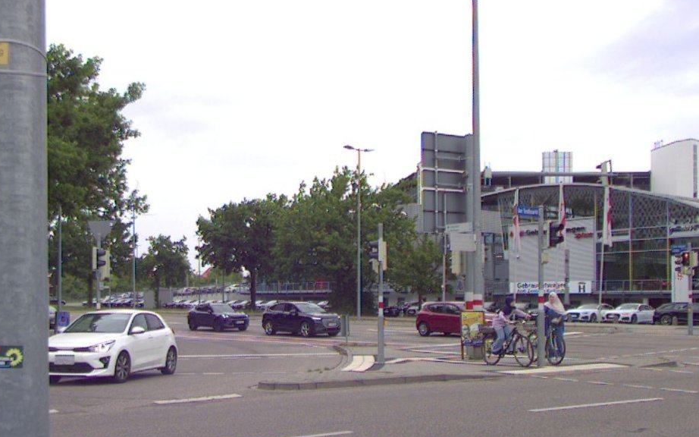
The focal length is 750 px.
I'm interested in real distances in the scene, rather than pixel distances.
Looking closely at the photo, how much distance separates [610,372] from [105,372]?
10218 millimetres

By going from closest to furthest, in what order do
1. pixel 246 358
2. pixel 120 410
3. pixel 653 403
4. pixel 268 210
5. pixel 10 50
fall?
pixel 10 50 < pixel 120 410 < pixel 653 403 < pixel 246 358 < pixel 268 210

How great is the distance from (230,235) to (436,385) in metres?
59.6

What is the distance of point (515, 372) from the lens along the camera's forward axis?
14.8 meters

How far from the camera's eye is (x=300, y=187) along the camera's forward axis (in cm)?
7098

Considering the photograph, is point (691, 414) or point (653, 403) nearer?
point (691, 414)

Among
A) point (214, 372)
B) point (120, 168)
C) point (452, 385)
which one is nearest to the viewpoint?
point (452, 385)

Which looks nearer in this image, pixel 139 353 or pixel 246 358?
pixel 139 353

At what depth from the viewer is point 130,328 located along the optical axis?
14778 millimetres

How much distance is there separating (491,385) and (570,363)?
5215 millimetres

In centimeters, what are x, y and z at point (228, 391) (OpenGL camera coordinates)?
(-187, -257, -1130)

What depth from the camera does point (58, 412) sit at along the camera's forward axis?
356 inches

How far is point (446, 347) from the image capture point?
22905 millimetres

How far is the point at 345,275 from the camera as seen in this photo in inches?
2642

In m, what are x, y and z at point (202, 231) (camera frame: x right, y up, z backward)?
(-14.92, -1.26, -74.82)

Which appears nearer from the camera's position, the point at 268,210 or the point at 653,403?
the point at 653,403

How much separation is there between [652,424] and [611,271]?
63318 millimetres

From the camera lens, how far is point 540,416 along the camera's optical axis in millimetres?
9381

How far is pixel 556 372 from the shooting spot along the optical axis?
14.9m

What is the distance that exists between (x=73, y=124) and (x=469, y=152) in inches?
515

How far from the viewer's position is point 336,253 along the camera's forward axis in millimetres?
65622

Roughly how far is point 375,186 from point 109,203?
33223 millimetres

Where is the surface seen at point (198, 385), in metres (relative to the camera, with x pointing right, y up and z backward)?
(-2.54, -2.68, -12.18)
